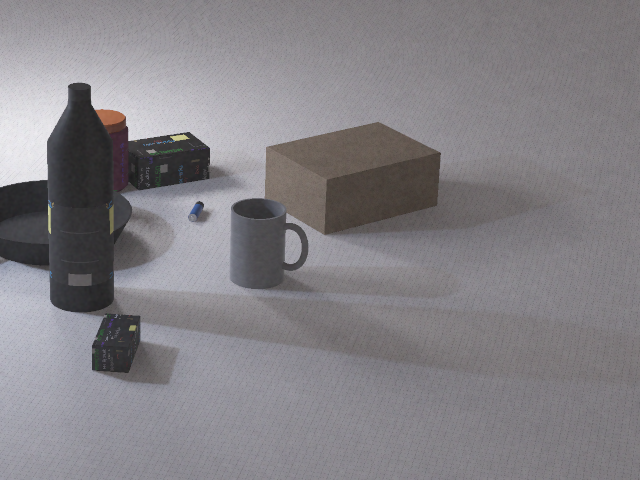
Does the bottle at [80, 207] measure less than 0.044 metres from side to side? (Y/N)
N
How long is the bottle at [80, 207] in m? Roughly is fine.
0.3 metres
